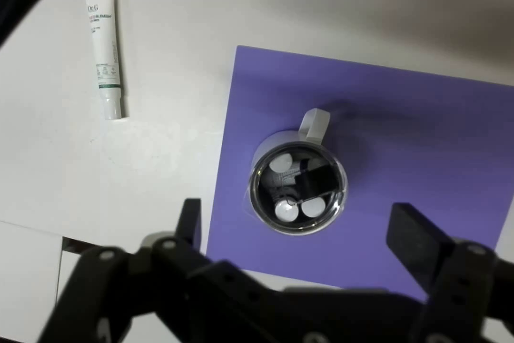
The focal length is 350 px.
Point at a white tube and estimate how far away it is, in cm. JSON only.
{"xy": [105, 53], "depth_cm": 37.3}
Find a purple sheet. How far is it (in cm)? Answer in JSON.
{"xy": [439, 157], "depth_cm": 38.7}
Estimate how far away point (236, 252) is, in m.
0.432
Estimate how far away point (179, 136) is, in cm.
40.6
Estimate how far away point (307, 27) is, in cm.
36.7
